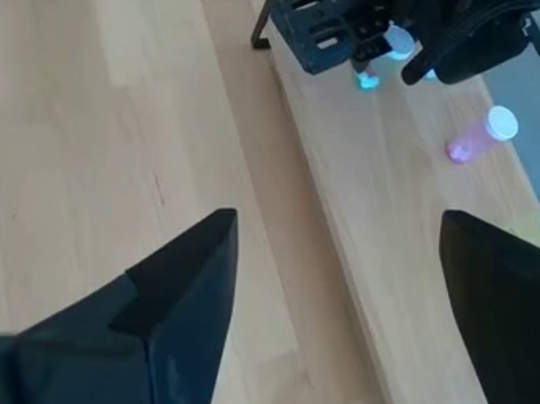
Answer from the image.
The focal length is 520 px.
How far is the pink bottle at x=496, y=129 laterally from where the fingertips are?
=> Looks like 0.146 metres to the right.
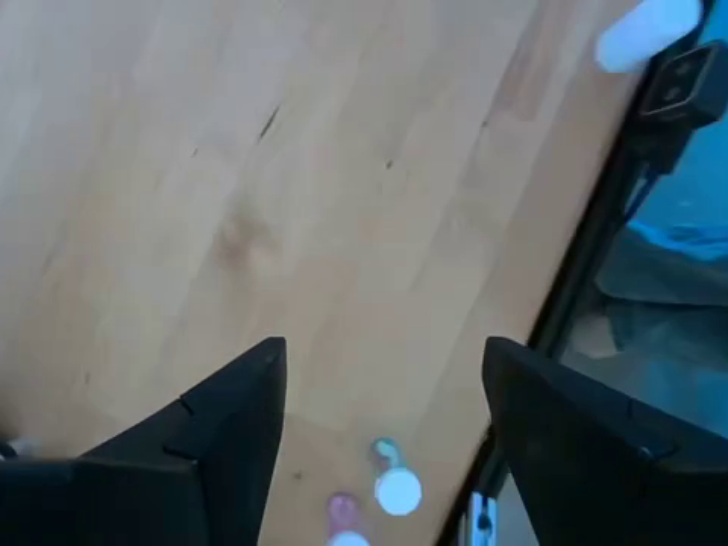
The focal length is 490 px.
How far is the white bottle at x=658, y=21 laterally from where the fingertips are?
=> Looks like 0.188 metres to the right.
